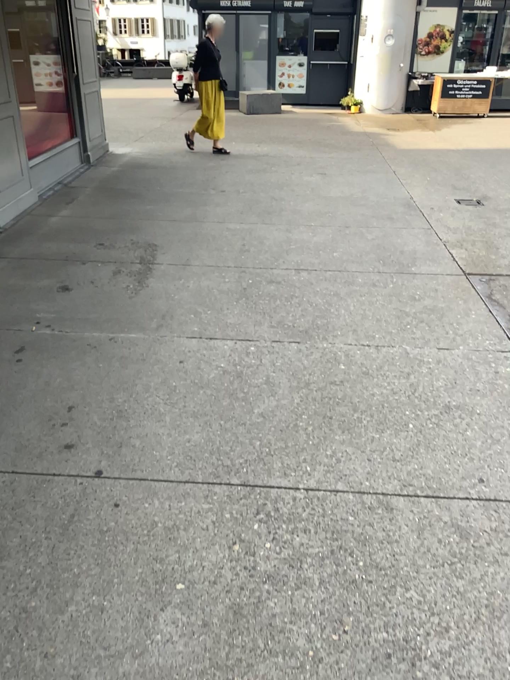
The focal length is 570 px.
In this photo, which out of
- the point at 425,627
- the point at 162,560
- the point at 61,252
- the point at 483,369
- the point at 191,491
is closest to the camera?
the point at 425,627

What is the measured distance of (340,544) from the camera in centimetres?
181

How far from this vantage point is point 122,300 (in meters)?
3.48

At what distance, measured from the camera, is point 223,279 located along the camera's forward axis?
382cm

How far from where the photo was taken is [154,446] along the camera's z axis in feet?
7.35

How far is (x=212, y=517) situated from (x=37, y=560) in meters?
0.55

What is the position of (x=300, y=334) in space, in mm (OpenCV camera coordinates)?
(253, 12, 3121)

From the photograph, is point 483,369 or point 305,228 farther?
point 305,228

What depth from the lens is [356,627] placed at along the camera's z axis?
1.56 m

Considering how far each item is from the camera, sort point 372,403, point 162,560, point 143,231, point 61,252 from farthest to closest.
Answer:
point 143,231, point 61,252, point 372,403, point 162,560

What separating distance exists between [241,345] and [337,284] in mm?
1055

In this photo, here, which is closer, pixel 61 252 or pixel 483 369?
pixel 483 369

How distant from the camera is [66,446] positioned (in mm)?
2229

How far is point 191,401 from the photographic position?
8.30 feet

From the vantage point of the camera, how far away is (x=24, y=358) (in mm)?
2842

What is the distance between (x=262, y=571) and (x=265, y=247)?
9.94 feet

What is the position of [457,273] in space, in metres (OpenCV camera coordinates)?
(1.42, -0.41, 3.99)

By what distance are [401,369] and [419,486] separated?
33.1 inches

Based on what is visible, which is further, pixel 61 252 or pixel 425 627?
pixel 61 252

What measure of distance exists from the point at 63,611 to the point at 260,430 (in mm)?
1012

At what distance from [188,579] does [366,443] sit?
918 millimetres

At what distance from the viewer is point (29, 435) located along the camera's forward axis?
2287 mm

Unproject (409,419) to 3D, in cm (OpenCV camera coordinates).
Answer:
(66, 37, 242)
